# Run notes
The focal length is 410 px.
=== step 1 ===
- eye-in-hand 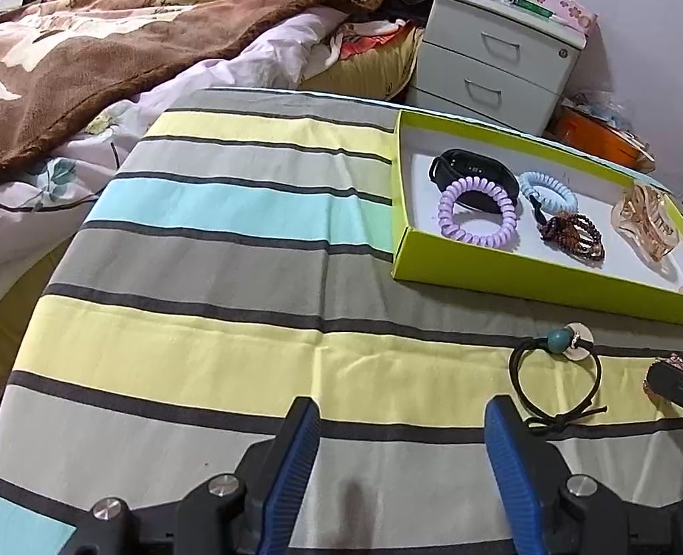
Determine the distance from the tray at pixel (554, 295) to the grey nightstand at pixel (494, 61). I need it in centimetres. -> 89.4 centimetres
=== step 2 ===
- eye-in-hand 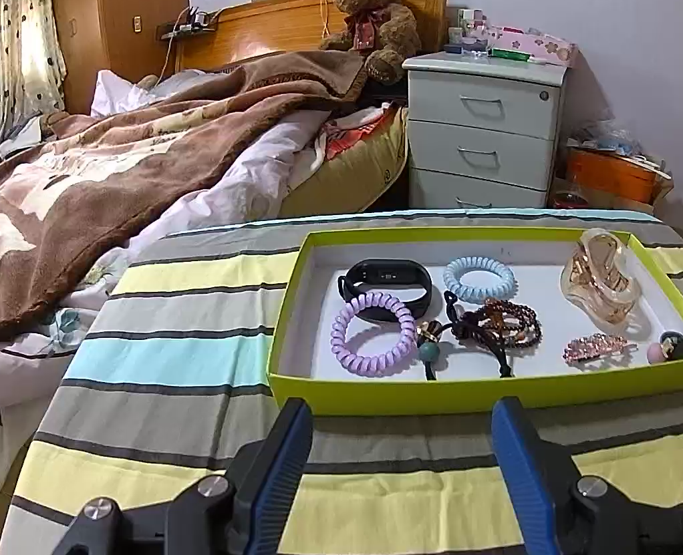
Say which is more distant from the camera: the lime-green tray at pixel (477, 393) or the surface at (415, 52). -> the surface at (415, 52)
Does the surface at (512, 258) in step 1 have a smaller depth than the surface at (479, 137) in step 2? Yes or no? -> yes
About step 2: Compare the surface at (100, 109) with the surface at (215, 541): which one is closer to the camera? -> the surface at (215, 541)
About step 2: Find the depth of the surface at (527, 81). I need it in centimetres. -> 80.5 centimetres
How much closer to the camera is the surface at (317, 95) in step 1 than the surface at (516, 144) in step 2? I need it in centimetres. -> 54.3 centimetres
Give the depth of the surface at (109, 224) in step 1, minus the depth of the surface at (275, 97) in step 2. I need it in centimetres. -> -68.6 centimetres
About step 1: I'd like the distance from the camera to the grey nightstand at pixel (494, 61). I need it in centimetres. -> 87.2 centimetres
